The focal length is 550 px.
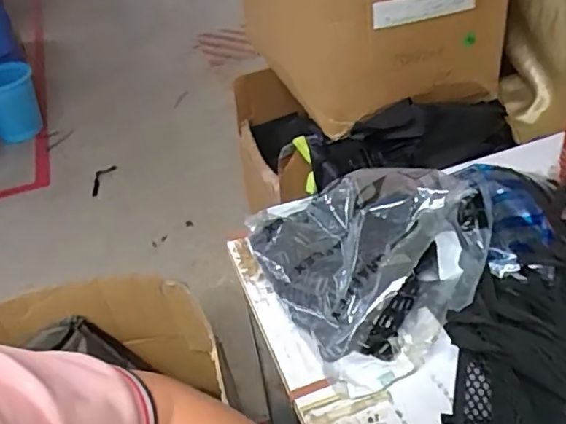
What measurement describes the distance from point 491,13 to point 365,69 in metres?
0.285

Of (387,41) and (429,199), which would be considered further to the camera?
(387,41)

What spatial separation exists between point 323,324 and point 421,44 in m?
0.682

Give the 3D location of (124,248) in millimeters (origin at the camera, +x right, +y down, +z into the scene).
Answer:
(-562, 128, 1941)

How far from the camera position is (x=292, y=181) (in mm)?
1243

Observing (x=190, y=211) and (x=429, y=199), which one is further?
(x=190, y=211)

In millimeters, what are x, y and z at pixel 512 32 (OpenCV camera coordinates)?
(494, -387, 1179)

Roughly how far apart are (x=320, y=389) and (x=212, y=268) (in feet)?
3.711

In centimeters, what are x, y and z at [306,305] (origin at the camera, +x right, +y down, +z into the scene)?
(2.7, 10.7, 62.7)

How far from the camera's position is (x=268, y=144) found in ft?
5.391

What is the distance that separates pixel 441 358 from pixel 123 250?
5.054ft

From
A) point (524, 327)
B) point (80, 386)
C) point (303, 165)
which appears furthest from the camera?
point (303, 165)

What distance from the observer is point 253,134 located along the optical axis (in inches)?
63.17

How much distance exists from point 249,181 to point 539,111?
68.0 cm

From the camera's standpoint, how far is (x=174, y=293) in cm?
99.7

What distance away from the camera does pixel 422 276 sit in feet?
2.109

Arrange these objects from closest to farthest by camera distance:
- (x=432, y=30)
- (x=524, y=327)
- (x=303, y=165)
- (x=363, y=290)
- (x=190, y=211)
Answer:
(x=524, y=327) < (x=363, y=290) < (x=432, y=30) < (x=303, y=165) < (x=190, y=211)

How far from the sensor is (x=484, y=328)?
1.727 feet

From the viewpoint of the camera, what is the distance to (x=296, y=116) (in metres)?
1.565

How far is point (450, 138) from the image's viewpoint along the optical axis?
1024 millimetres

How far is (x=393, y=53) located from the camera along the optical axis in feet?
3.578

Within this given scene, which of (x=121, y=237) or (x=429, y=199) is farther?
(x=121, y=237)

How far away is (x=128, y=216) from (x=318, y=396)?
60.67 inches
